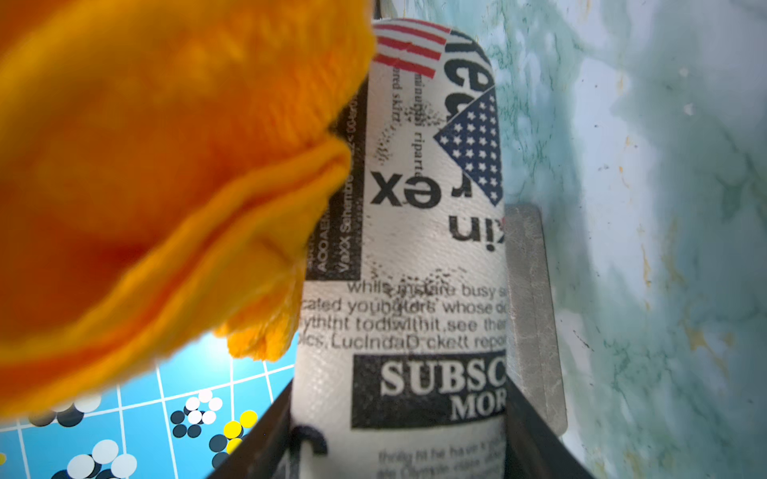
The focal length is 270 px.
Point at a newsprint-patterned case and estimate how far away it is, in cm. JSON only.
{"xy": [415, 248], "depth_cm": 6.8}
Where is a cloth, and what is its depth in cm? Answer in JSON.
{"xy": [145, 186], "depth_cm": 4.9}
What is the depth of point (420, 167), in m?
0.073
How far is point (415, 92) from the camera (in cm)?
7.7
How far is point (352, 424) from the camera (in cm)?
6.1
